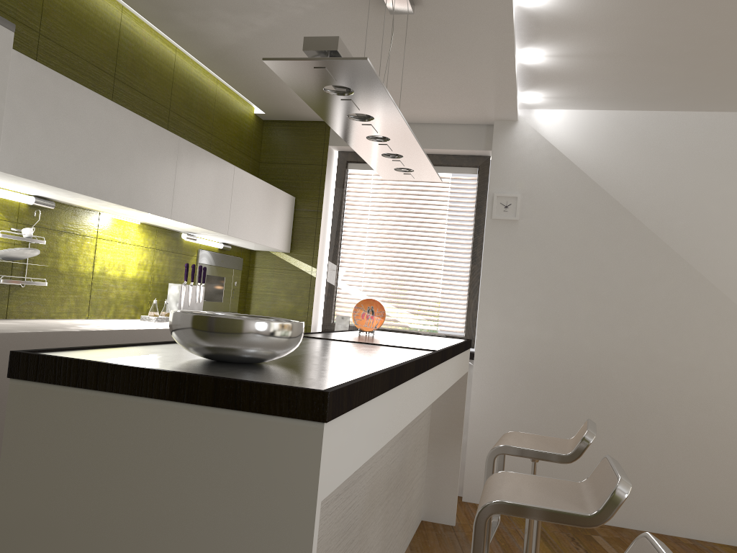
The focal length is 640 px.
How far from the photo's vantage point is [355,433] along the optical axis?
4.32 feet

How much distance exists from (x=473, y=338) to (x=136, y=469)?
12.3ft

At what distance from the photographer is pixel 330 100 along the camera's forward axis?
2.23 m

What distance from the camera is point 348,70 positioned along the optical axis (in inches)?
75.6

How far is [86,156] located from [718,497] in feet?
13.5

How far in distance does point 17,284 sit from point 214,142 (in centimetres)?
188

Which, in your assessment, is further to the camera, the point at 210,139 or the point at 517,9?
the point at 210,139

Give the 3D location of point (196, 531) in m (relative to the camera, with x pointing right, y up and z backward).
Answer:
(-0.31, -0.46, -1.14)

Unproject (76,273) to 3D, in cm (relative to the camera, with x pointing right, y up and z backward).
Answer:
(-142, 1, -311)

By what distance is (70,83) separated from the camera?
250 cm

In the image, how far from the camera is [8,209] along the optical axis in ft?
8.79

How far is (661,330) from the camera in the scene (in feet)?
13.7

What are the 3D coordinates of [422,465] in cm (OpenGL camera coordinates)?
(32, -111, -376)

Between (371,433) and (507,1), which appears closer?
(371,433)

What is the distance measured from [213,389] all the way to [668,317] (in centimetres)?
375

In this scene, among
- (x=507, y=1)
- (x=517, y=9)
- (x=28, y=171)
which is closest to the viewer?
(x=28, y=171)

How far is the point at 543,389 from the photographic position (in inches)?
170

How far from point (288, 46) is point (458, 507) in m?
3.08

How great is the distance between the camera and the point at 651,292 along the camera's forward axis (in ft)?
13.8

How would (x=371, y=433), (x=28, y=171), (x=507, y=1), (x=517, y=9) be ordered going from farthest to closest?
(x=517, y=9)
(x=507, y=1)
(x=28, y=171)
(x=371, y=433)

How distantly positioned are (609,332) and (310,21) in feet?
8.93

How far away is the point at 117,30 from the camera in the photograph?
10.7ft

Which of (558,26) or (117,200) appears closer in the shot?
(117,200)
